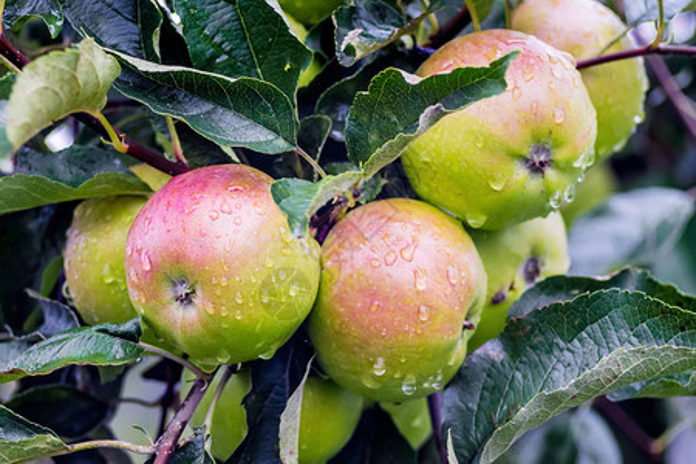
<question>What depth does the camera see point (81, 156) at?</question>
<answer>0.454 meters.</answer>
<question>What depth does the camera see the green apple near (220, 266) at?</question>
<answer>0.381 meters.</answer>
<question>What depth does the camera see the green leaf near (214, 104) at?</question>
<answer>0.410 meters.</answer>
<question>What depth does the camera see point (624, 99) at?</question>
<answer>0.483 meters.</answer>
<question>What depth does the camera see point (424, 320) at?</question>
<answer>0.406 meters.</answer>
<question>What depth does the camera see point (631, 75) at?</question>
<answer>0.487 meters.</answer>
